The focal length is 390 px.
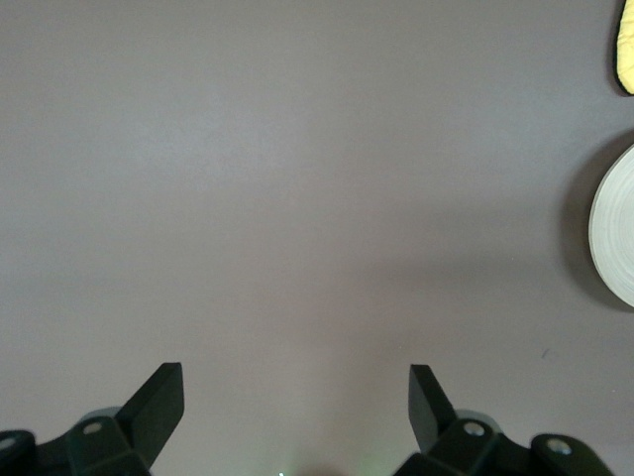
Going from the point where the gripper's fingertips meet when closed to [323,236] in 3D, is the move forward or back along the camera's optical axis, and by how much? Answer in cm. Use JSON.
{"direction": "forward", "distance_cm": 46.1}

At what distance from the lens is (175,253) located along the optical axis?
2.105 feet

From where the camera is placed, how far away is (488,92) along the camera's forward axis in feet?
1.890

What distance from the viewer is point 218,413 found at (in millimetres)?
694

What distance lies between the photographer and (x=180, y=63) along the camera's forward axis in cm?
58.6

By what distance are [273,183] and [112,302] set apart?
352 mm

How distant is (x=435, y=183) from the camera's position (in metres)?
0.604

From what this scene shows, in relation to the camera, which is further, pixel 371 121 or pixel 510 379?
pixel 510 379

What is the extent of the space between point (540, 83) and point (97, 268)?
0.769m

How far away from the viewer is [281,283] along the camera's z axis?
0.643 meters

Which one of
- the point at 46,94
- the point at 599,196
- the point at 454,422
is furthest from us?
the point at 46,94

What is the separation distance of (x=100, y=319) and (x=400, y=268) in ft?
1.731

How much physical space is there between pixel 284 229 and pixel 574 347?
527 mm

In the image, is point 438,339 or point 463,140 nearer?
point 463,140

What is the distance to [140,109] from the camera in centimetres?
60.1

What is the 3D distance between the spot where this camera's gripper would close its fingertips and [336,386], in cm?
54.6

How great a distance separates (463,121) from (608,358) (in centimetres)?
47.2

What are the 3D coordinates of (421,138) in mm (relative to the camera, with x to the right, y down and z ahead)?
(157, -160, 592)

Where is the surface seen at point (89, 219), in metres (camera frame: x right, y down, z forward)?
(-0.385, -0.038, 0.637)

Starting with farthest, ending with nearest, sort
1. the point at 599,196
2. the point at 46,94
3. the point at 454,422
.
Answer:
the point at 46,94 > the point at 599,196 > the point at 454,422

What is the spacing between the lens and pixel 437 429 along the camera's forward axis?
114mm

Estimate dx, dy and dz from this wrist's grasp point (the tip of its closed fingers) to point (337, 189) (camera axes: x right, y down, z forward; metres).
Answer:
(0.038, -0.145, 0.447)

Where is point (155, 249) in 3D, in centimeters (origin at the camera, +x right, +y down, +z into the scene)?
(-27.7, 1.2, 64.2)

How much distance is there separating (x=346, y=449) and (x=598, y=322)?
1.600 feet

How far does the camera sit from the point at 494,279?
2.062ft

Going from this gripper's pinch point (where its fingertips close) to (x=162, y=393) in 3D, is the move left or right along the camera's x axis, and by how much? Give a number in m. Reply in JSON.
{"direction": "left", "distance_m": 0.044}
